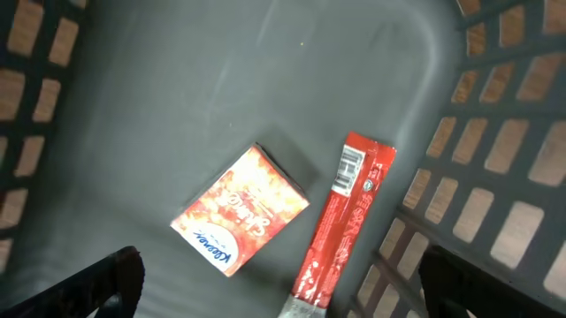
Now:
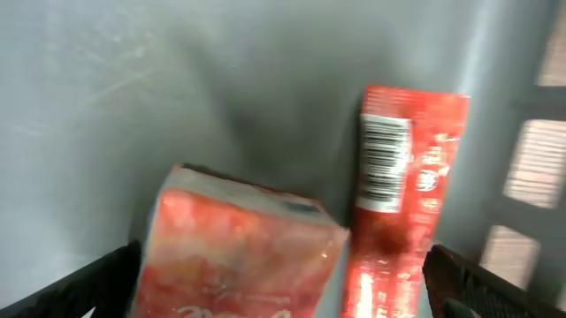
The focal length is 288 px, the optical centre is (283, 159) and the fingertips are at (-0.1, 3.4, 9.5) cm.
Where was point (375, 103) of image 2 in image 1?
[350, 142]
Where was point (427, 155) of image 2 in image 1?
[369, 173]
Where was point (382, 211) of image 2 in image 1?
[340, 193]
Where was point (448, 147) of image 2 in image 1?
[382, 171]
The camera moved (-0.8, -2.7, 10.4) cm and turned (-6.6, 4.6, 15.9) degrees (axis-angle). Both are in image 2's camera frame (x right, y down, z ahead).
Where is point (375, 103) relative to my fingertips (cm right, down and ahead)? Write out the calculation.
Same point in image 1: (350, 142)
Lens distortion: small
With the camera's turn undone = (350, 142) rotated by (6.6, -4.6, -15.9) degrees = (315, 95)
Disparity in x = 315 − 375 = -60 px
Pixels from centre = 315 − 283 = 32 px
Depth = (focal length × move right − pixels from centre × move ahead) / disparity = (288 × (-0.8) − 32 × 10.4) / (-60) = (-230.4 − 332.8) / (-60) = -563.2 / (-60) = 9.4 cm
Right of the camera = (x − centre x) × depth / focal length = (375 − 283) × 9.4 / 288 = 3.0 cm
Down from the camera = (y − centre y) × depth / focal length = (103 − 159) × 9.4 / 288 = -1.8 cm
From the fingertips = (right, down, depth) − fingertips = (3.0, -1.8, 9.4) − (-0.1, 3.4, 9.5) = (3.1, -5.2, -0.1) cm
Between the fingers? no
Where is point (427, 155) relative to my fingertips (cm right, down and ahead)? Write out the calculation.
Same point in image 1: (369, 173)
Lens distortion: small
With the camera's turn undone = (369, 173) rotated by (6.6, -4.6, -15.9) degrees = (341, 120)
Disparity in x = 341 − 427 = -86 px
Pixels from centre = 341 − 283 = 58 px
Depth = (focal length × move right − pixels from centre × move ahead) / disparity = (288 × (-0.8) − 58 × 10.4) / (-86) = (-230.4 − 603.2) / (-86) = -833.6 / (-86) = 9.7 cm
Right of the camera = (x − centre x) × depth / focal length = (427 − 283) × 9.7 / 288 = 4.8 cm
Down from the camera = (y − centre y) × depth / focal length = (155 − 159) × 9.7 / 288 = -0.1 cm
From the fingertips = (right, down, depth) − fingertips = (4.8, -0.1, 9.7) − (-0.1, 3.4, 9.5) = (4.9, -3.5, 0.2) cm
Between the fingers? no
